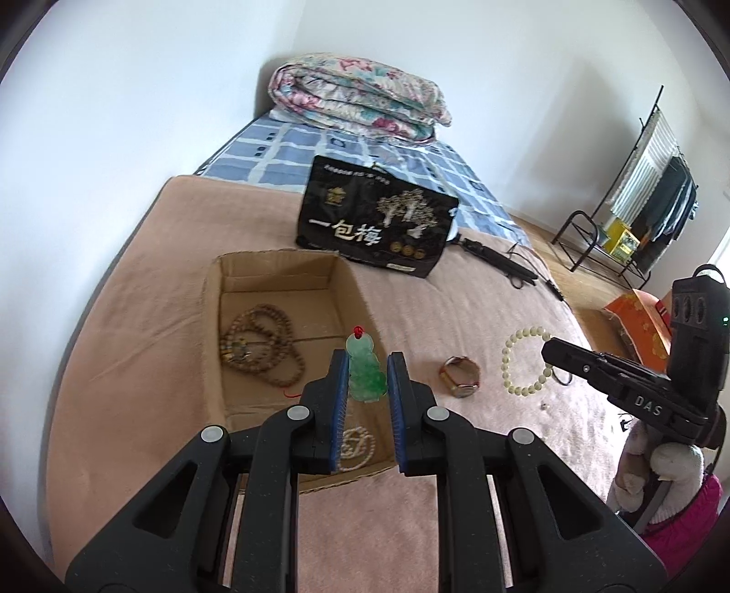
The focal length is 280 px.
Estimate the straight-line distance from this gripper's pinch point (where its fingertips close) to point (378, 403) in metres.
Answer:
0.170

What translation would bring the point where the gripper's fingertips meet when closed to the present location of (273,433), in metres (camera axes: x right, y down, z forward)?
(-0.024, 0.004, -0.065)

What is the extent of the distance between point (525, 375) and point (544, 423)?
0.091 meters

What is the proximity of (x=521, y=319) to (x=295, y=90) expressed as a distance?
1037mm

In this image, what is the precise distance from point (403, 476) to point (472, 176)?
3.991ft

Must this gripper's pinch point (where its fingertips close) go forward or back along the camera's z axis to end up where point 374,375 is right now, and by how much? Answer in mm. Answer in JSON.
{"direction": "back", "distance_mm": 20}

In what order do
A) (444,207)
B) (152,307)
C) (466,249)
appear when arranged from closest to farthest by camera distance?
(152,307)
(444,207)
(466,249)

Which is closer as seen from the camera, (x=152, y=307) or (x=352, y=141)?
(x=152, y=307)

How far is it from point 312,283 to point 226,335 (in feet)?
0.451

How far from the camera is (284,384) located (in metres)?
0.279

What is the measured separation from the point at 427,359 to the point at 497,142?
5.605ft

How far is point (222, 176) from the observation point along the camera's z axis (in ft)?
1.793

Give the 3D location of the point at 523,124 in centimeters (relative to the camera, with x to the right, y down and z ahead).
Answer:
(102.0, -105.4, 138.6)

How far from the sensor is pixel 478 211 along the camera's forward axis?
0.827 m

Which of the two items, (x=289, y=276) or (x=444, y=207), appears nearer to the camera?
(x=289, y=276)

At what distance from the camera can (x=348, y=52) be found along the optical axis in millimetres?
1086

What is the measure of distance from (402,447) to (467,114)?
5.872 feet

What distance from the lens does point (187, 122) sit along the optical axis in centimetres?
42.6

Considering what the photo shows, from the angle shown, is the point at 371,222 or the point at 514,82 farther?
the point at 514,82

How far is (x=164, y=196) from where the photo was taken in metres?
0.404

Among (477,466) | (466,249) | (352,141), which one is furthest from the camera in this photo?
(352,141)

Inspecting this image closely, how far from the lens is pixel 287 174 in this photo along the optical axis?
62.4 cm

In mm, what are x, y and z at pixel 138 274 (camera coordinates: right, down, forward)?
(-319, -18, 300)

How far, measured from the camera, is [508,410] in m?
0.339

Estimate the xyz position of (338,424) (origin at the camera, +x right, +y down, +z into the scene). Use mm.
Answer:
(-8, 39, 74)

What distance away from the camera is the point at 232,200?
1.530ft

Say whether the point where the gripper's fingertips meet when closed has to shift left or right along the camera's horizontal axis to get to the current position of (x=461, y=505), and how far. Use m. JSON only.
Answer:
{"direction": "right", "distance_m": 0.020}
